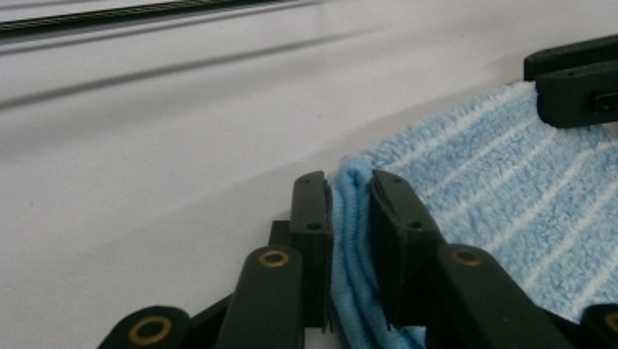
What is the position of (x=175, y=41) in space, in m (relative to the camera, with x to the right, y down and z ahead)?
(-0.049, -0.049, 0.132)

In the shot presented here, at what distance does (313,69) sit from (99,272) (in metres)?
0.10

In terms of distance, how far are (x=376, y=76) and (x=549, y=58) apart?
8.6 cm

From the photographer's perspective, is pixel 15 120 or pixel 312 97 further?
pixel 312 97

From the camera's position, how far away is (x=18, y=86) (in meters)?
0.11

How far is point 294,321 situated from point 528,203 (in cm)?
10.2

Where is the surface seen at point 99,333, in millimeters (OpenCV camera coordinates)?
(-50, 38, 83)

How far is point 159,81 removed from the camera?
122 millimetres

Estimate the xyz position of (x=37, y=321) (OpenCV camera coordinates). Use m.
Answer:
(-0.063, 0.034, 0.081)

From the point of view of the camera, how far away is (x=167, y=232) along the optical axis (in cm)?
9.9

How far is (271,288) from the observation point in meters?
0.06

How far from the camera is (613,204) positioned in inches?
5.45

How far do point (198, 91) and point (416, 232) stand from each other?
9.0cm

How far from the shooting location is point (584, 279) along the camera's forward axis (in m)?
0.11

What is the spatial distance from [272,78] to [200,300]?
0.276 feet

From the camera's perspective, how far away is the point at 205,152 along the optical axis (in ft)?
0.38

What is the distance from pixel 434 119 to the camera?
0.12 m

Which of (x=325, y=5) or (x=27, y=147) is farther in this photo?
(x=325, y=5)

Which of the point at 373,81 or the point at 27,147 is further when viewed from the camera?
the point at 373,81

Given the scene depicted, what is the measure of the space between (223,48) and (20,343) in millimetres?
109

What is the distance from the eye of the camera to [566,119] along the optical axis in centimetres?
14.6

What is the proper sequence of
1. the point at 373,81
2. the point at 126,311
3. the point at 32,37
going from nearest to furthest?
1. the point at 126,311
2. the point at 32,37
3. the point at 373,81

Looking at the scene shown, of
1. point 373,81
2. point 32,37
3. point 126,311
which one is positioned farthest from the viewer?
point 373,81
